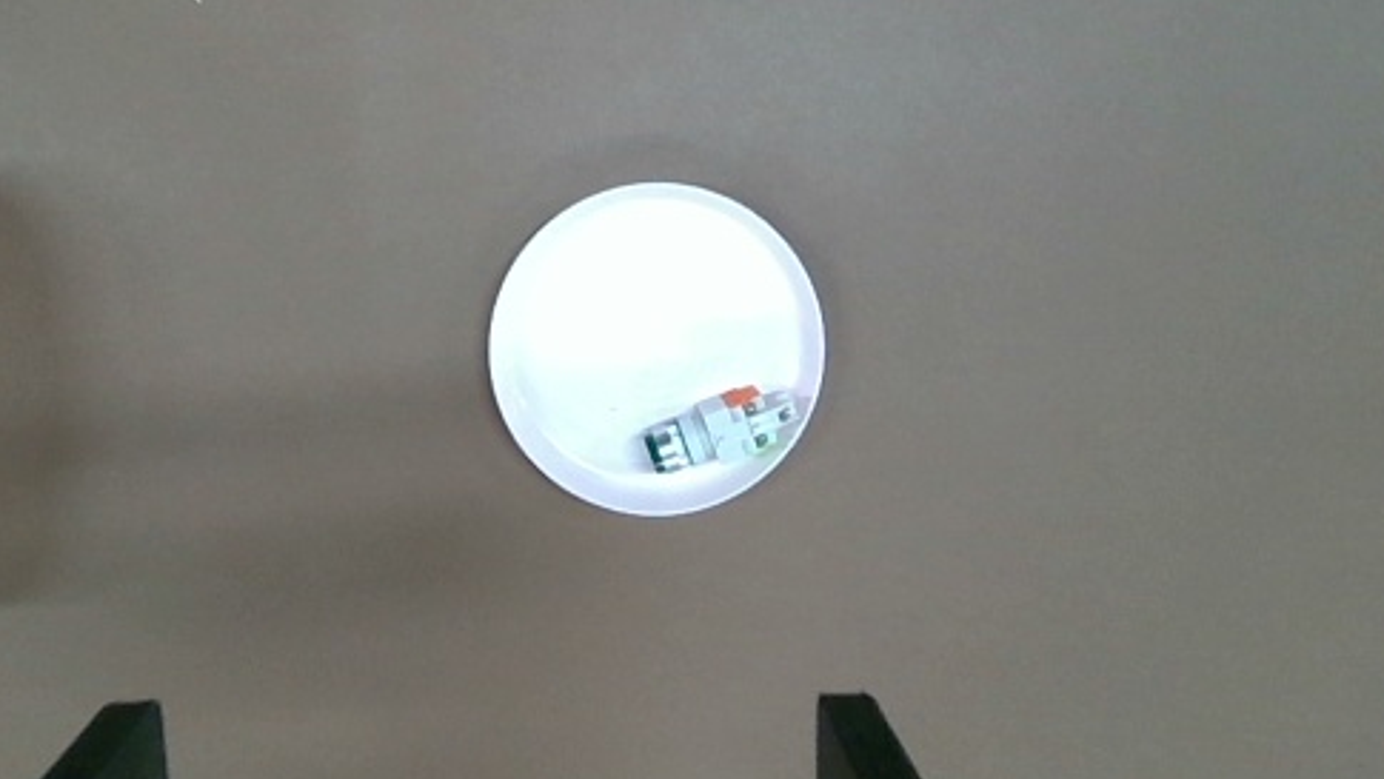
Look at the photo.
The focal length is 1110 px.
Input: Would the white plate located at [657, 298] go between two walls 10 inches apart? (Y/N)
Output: Y
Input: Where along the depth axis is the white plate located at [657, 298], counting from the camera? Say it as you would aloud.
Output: twenty-four inches
